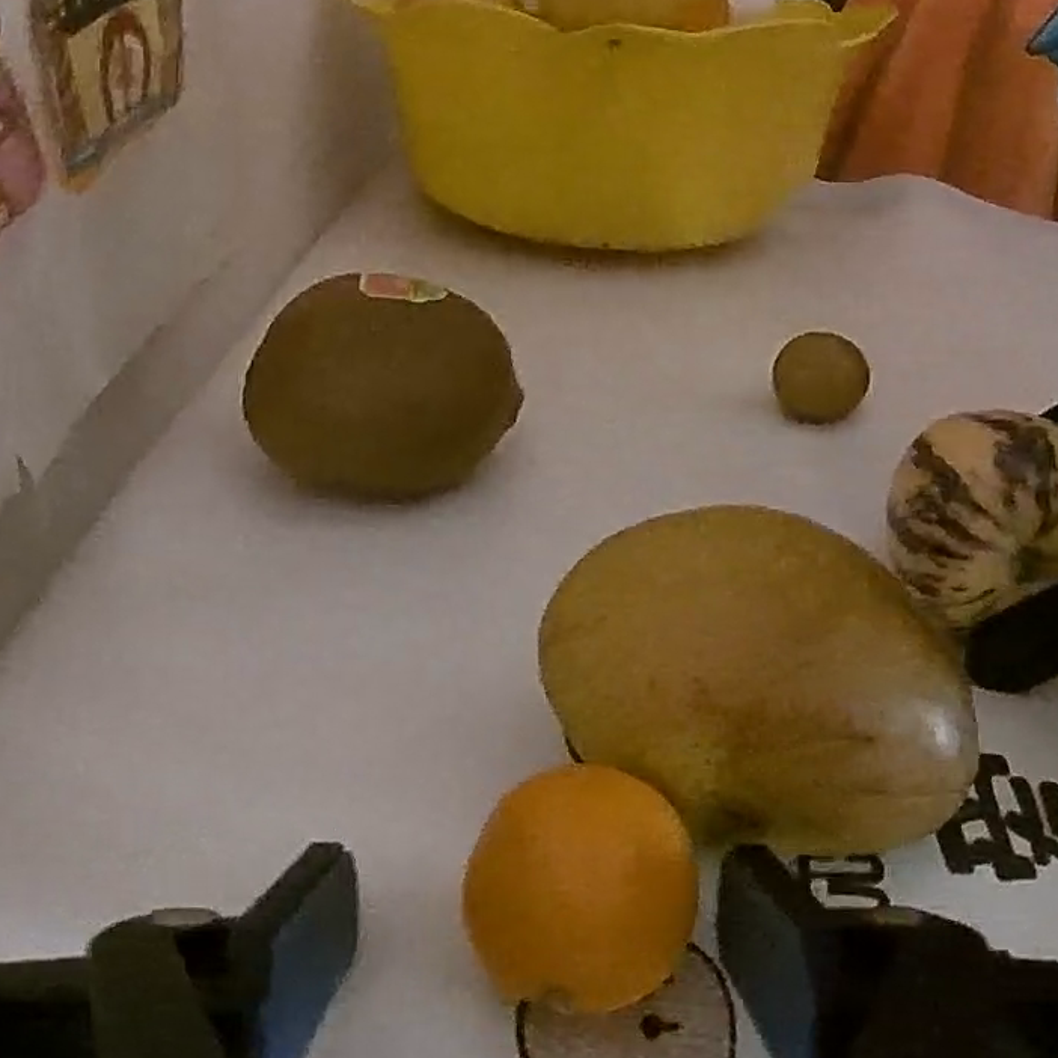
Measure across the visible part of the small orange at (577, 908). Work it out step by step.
Real size ≈ 3.3 cm
Edges: (560, 1008), (602, 768)
Apparent size = √((602 - 560)² + (1008 - 768)²) = 244 px
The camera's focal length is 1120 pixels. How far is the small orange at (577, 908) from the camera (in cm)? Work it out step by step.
Distance = focal length · real size / apparent size = 1120 · 3.3 / 244 = 15.1 cm
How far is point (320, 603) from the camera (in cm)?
23.4
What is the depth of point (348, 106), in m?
0.428
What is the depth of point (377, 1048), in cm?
15.0
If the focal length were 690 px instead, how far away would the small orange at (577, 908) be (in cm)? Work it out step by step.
Distance = focal length · real size / apparent size = 690 · 3.3 / 244 = 9.3 cm
